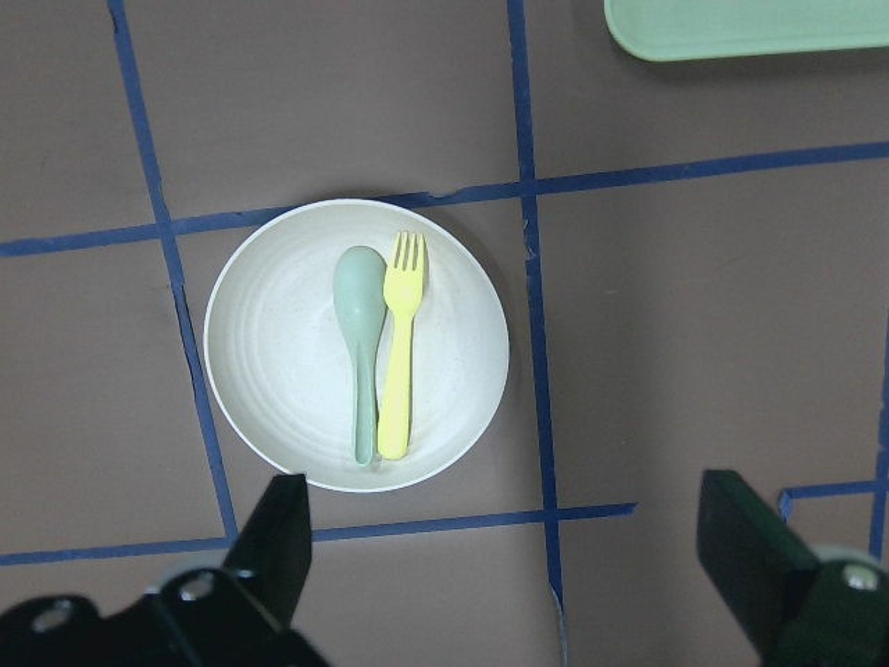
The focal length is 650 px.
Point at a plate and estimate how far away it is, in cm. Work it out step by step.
Position in the image: (279, 371)
Opposite edges: (204, 345), (507, 345)
Span in the image = 507 − 204 = 303 px
Physical span ≈ 19.8 cm
Distance = focal length × physical span ÷ span in the image = 650 × 19.8 ÷ 303 = 42.5 cm
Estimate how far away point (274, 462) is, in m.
0.443
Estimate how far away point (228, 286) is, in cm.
42.5
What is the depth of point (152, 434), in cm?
46.9
